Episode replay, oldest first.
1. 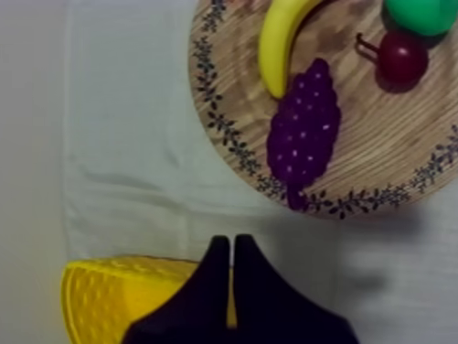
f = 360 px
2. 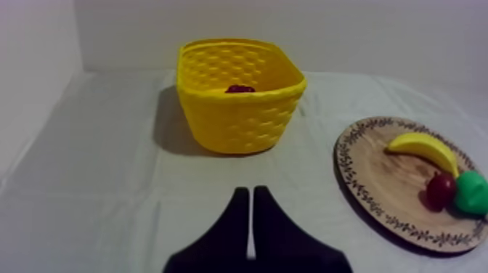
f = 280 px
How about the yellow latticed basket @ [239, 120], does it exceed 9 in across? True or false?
False

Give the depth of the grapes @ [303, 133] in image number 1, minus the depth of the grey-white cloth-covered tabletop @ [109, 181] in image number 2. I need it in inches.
-3.1 in

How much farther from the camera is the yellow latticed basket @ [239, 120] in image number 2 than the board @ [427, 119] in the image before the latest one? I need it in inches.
3.3 in

